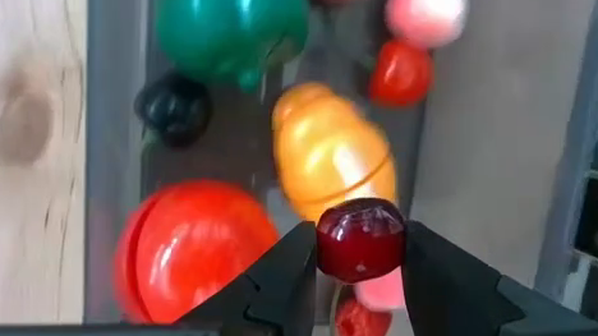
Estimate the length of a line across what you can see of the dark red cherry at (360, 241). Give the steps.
Physical size: about 2.0 cm
Endpoints: (360, 198), (360, 281)
Size in pixels = 281 - 198 = 83 px
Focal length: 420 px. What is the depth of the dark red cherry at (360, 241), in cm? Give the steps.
Distance = focal length * physical size / size in pixels = 420 * 2.0 / 83 = 10.1 cm
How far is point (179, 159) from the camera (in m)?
0.169
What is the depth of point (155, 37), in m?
0.158
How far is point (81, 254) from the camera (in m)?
0.164
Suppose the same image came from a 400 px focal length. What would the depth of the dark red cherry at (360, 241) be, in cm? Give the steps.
Distance = focal length * physical size / size in pixels = 400 * 2.0 / 83 = 9.6 cm
